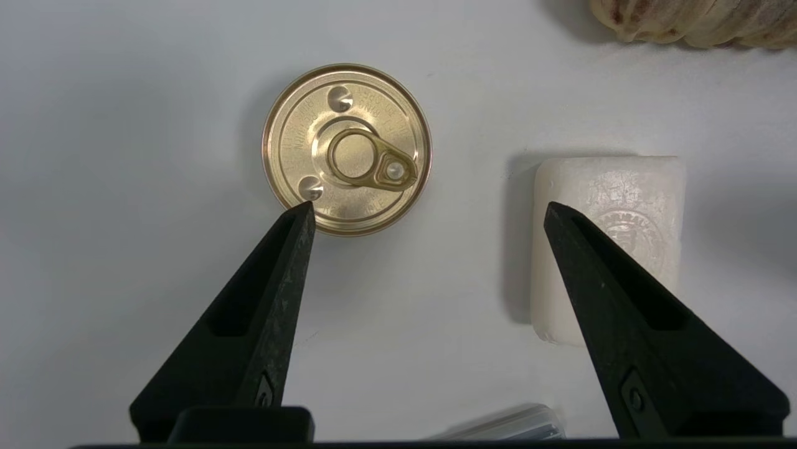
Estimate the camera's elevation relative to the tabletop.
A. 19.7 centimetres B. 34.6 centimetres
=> A.
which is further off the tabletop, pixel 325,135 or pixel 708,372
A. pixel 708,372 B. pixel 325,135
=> A.
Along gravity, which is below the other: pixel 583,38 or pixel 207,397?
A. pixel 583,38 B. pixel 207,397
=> A.
